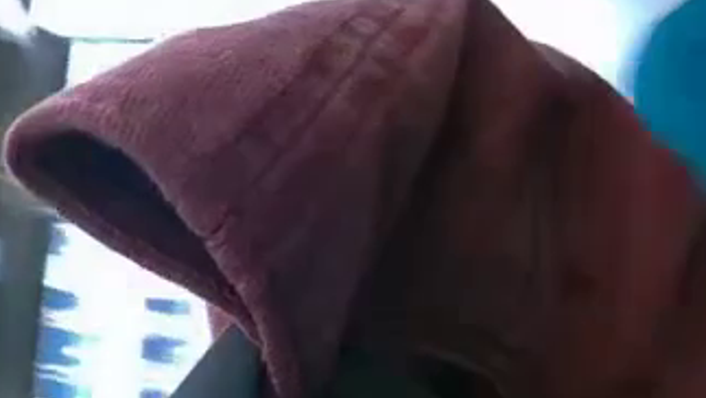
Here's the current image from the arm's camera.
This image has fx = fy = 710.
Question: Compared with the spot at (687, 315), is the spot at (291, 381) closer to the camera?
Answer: Yes

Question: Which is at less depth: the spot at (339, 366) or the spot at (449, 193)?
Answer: The spot at (339, 366)

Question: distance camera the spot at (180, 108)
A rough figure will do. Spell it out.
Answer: Ten centimetres

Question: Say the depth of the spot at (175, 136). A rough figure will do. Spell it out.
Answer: Nine centimetres

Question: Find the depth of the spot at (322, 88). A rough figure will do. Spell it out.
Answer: Eleven centimetres

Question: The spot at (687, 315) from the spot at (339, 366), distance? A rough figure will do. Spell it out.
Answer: Eight centimetres

